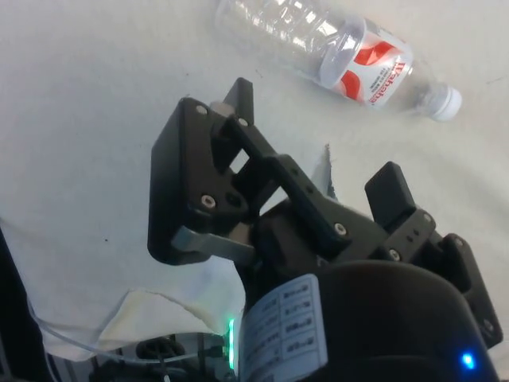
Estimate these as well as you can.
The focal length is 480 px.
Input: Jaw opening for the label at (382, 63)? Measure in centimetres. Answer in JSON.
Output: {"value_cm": 4.6}
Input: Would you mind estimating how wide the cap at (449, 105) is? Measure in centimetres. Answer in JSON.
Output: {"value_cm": 1.9}
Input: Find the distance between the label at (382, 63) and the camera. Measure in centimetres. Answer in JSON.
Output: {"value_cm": 39.0}
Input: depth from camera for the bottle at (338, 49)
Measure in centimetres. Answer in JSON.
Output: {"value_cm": 39.1}
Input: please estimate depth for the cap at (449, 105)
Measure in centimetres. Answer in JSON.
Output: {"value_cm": 43.2}
